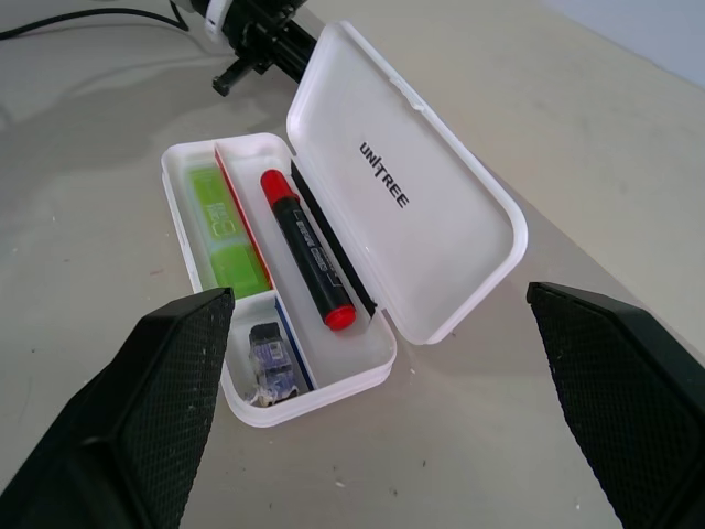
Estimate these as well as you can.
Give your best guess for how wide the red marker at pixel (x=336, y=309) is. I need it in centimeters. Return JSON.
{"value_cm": 1.7}
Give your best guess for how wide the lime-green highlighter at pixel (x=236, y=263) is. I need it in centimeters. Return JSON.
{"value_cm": 2.4}
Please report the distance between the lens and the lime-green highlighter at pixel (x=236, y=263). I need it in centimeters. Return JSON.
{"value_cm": 23.4}
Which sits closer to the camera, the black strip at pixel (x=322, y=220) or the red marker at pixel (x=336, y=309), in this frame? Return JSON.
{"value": "red marker"}
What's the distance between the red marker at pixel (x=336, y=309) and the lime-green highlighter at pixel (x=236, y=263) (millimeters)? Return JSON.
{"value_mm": 61}
